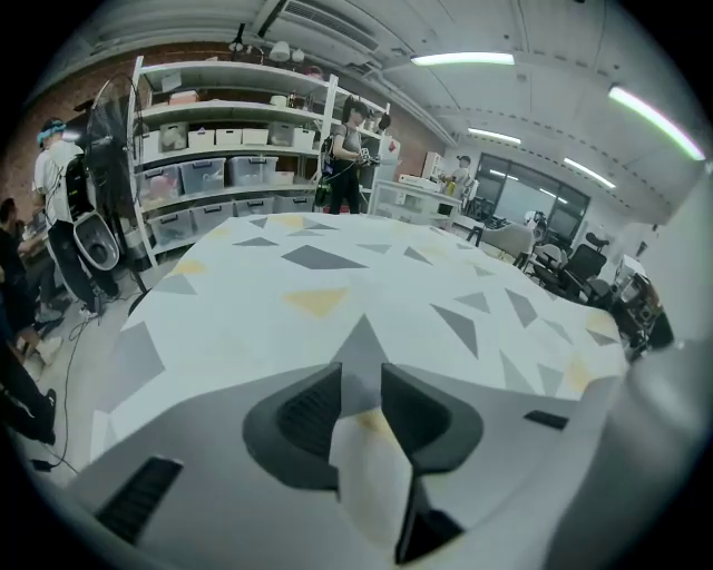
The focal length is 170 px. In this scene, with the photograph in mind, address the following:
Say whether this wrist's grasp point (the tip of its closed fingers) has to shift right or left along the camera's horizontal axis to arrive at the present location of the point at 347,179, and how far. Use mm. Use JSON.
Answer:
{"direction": "left", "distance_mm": 147}

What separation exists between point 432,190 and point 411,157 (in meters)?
3.209

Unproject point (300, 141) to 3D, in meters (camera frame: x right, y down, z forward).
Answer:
(-0.648, -1.556, 1.436)

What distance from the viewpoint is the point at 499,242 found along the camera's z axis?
1.152m

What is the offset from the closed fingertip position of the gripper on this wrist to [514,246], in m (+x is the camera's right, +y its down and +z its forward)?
(1.219, -0.364, 0.939)

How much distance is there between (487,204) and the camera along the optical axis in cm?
424.3

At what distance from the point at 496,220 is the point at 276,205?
5580 millimetres

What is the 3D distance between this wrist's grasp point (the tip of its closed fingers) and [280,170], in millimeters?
2660

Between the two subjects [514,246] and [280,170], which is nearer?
[514,246]

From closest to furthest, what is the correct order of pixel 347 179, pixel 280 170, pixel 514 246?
pixel 514 246 → pixel 347 179 → pixel 280 170

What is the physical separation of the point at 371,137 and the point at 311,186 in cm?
126.0

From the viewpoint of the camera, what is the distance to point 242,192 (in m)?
1.345

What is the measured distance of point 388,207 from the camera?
1.422m

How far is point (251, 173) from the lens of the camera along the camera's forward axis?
1.329m

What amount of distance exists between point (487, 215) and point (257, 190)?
5.967m

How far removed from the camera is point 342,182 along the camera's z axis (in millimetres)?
1585

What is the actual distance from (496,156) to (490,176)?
0.667 m

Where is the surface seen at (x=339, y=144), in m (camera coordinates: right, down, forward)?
(-0.193, -1.302, 1.273)

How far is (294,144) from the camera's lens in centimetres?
141.5

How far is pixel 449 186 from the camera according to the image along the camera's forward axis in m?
1.386

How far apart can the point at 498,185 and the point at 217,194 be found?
6.512 meters

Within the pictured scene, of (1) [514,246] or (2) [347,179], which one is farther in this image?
(2) [347,179]

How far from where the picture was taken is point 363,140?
2.229m

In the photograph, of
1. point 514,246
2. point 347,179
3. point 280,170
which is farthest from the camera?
point 280,170

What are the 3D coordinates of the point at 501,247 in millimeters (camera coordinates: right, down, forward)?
(1178, -315, 1142)
